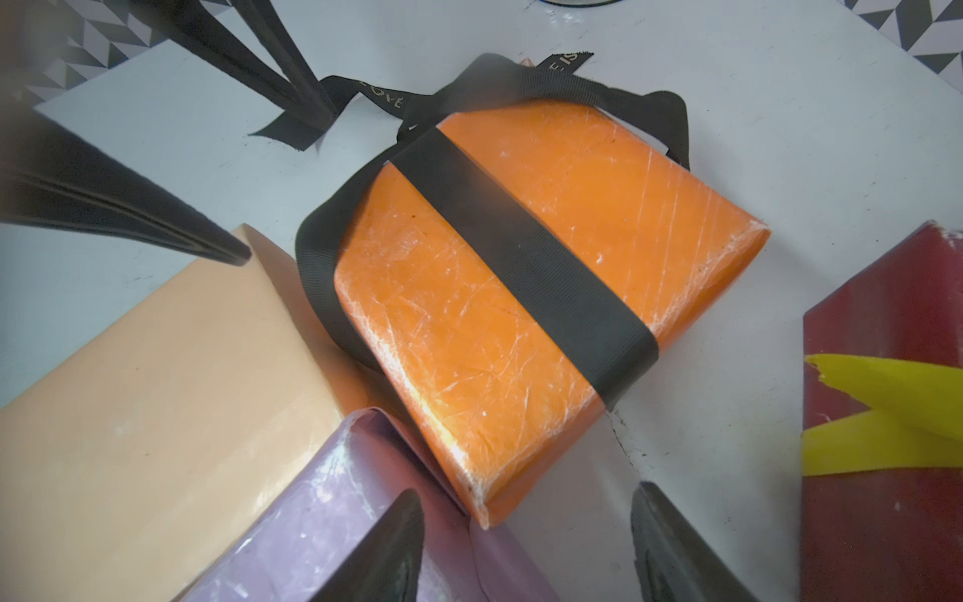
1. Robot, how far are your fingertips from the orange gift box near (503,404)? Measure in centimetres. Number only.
3
